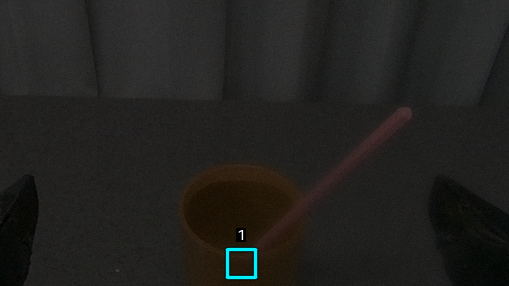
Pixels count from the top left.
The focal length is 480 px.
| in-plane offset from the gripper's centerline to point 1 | Right 0.02 metres and down 0.16 metres |
